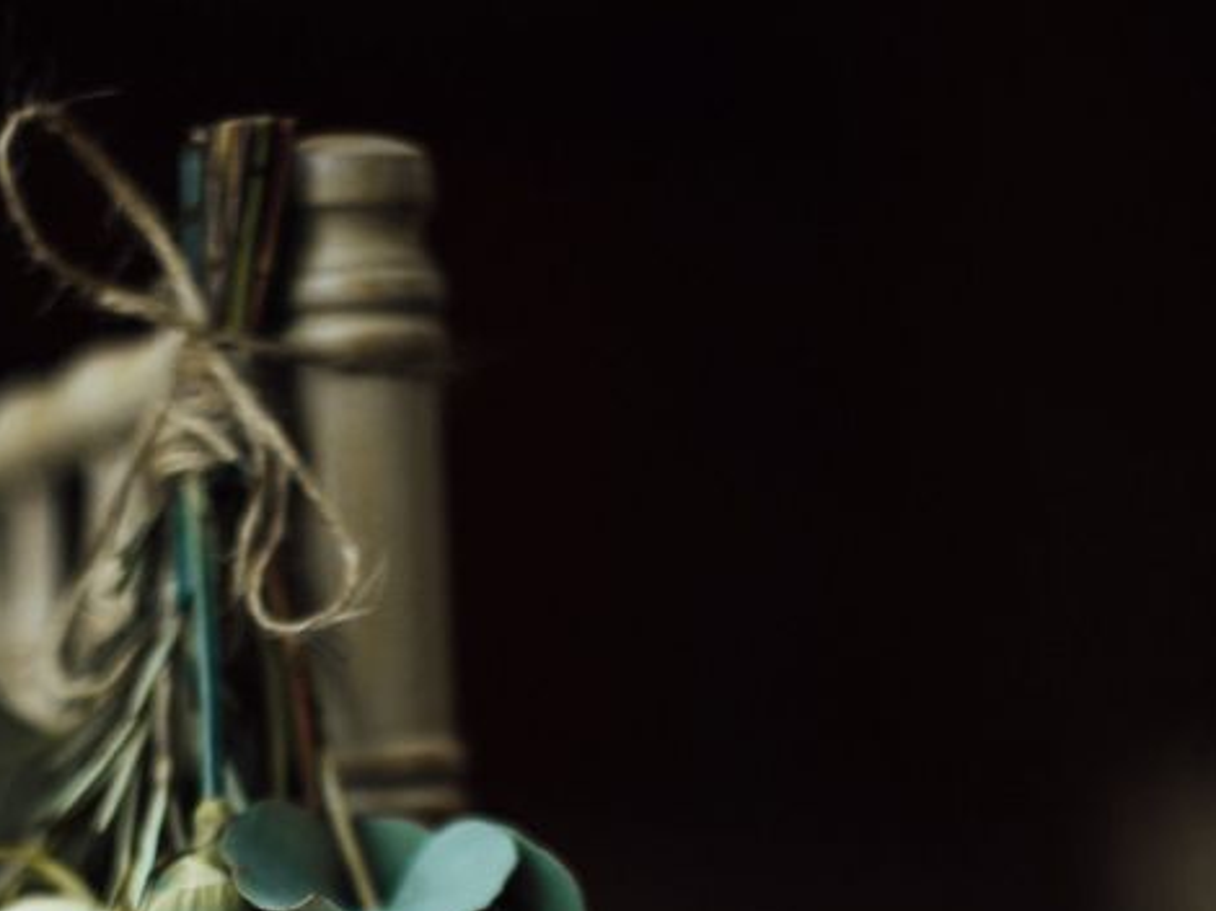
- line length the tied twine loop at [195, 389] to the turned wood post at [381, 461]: 4.0 centimeters
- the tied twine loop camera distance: 61.0 centimeters
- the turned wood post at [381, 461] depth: 63.0 centimeters
